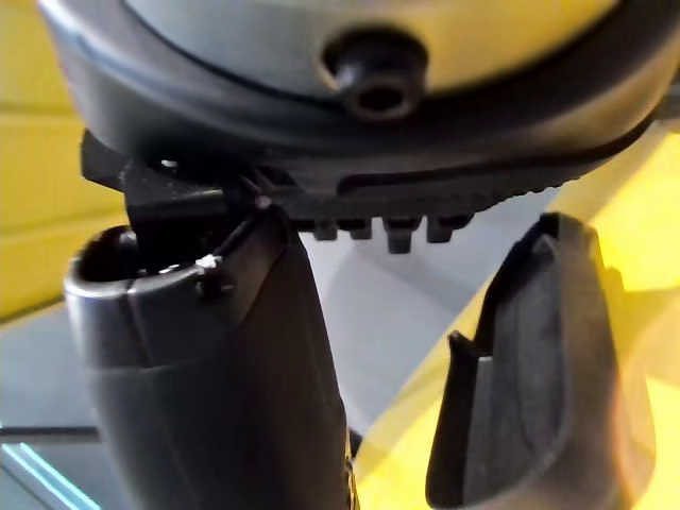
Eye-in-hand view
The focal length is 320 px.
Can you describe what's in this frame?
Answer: A close-up of a black gripper with two chunky fingers hanging below a rounded housing with a hex socket screw, against a blurry yellow and grey background.
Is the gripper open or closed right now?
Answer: It's open, with a clear gap between the fingers.
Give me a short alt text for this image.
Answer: Close-up of black robot gripper fingers
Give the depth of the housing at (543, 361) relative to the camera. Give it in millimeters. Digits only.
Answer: 105
